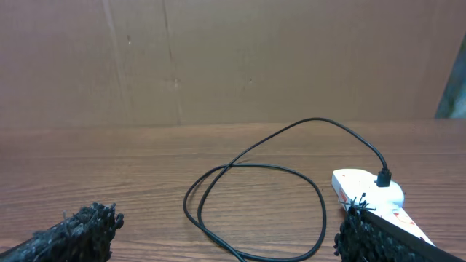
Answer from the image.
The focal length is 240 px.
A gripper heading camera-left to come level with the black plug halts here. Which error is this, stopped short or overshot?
overshot
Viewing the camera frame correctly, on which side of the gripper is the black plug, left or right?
right
